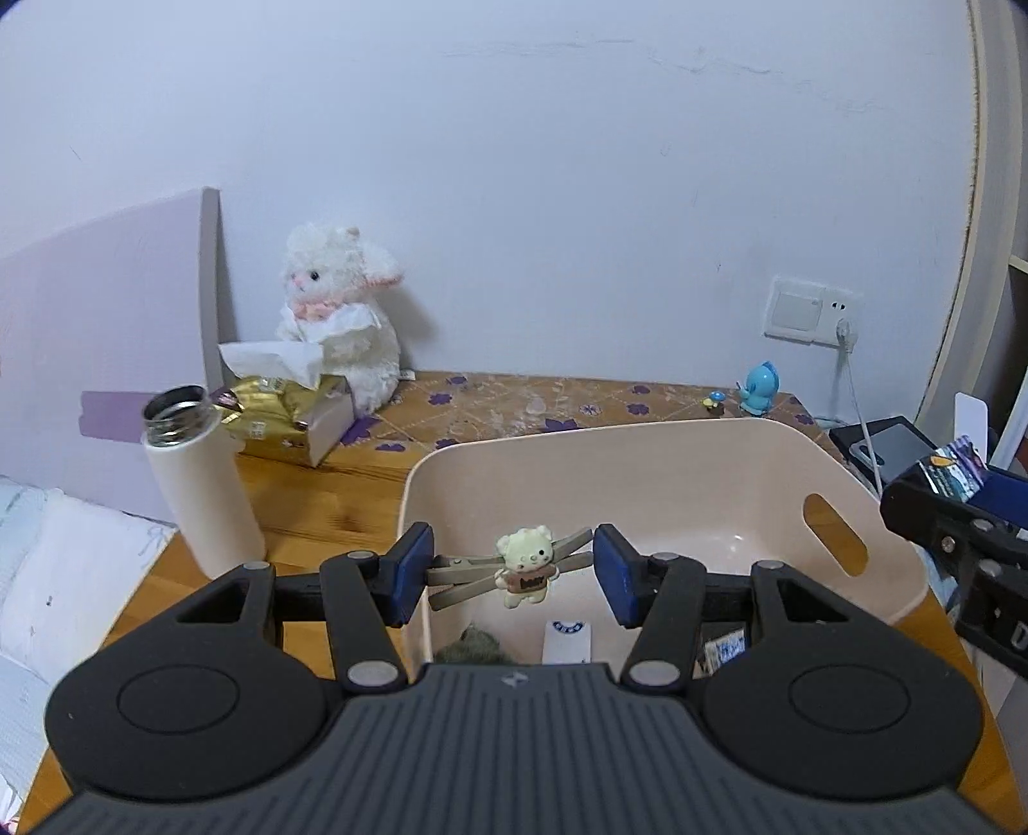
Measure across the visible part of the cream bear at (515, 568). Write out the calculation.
Actual span ≈ 1.7 cm
Endpoints: (496, 572), (552, 561)
Span in the image = √((552 − 496)² + (572 − 561)²) = 57 px
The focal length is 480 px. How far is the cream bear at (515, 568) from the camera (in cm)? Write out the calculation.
Distance = focal length × actual span ÷ span in the image = 480 × 1.7 ÷ 57 = 14.3 cm
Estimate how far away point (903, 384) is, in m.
0.63
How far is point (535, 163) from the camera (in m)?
0.52
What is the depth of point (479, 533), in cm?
33.5
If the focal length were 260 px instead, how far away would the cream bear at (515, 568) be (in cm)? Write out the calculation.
Distance = focal length × actual span ÷ span in the image = 260 × 1.7 ÷ 57 = 7.8 cm
